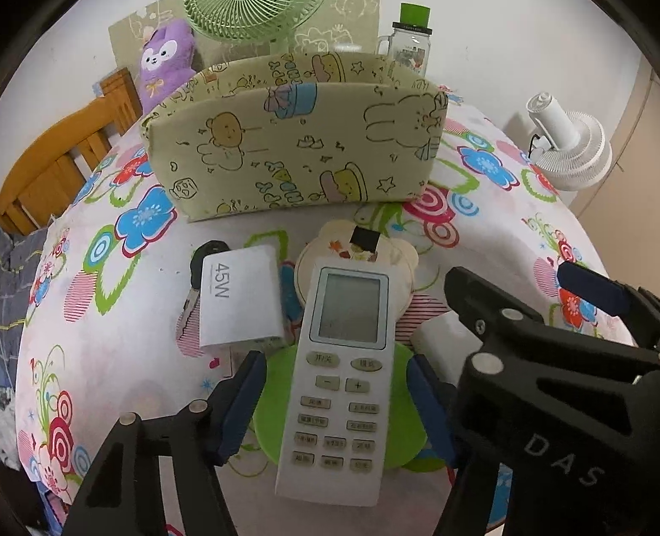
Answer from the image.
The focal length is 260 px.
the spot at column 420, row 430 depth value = 107 millimetres
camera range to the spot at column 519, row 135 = 605 millimetres
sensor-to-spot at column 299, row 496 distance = 74 millimetres
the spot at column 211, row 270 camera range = 137 millimetres
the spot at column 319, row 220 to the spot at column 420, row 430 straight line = 153 millimetres
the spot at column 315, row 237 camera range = 181 millimetres
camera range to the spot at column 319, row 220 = 190 millimetres
